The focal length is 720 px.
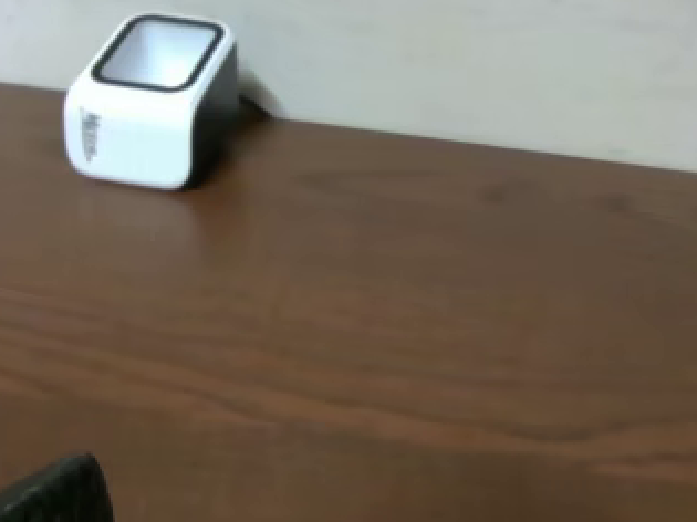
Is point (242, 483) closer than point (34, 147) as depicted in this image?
Yes

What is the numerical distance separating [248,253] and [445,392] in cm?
16.3

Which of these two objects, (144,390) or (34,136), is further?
(34,136)

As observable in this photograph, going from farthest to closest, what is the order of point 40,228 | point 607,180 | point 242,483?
1. point 607,180
2. point 40,228
3. point 242,483

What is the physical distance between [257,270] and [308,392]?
4.26 inches

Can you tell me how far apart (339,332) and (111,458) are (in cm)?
12.5

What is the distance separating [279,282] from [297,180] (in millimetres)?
129

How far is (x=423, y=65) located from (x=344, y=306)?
26.0 centimetres

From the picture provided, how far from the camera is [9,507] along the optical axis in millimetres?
83

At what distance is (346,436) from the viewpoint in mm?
325

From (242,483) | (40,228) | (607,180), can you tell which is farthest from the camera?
(607,180)

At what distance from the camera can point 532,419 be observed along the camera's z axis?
0.333m

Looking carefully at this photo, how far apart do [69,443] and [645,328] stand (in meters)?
0.297

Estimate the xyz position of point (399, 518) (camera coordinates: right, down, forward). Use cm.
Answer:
(2.1, 10.3, 28.8)

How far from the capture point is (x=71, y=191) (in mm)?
508

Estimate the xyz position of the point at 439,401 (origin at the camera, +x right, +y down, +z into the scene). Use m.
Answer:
(0.044, 0.067, 0.343)

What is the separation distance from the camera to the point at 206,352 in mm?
373

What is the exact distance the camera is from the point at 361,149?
1.916ft

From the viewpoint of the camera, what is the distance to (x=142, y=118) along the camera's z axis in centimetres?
48.2

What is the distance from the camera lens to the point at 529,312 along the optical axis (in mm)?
405

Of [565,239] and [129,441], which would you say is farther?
[565,239]

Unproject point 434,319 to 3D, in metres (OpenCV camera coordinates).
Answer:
(0.049, 0.033, 0.398)

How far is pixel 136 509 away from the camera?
293 millimetres
